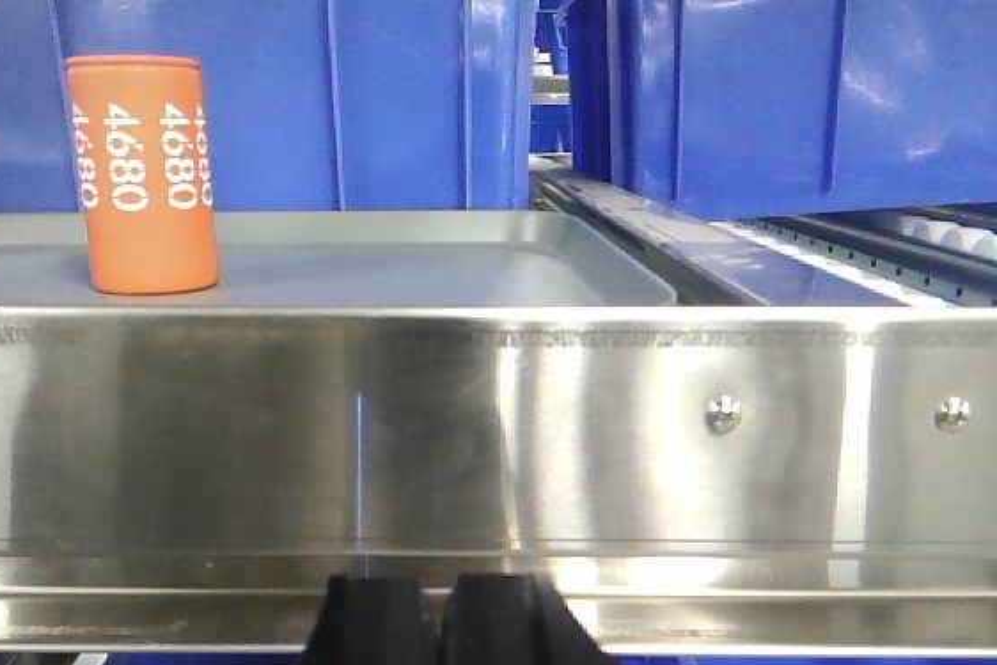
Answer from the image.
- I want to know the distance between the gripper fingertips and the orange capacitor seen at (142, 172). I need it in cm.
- Around 23.1 centimeters
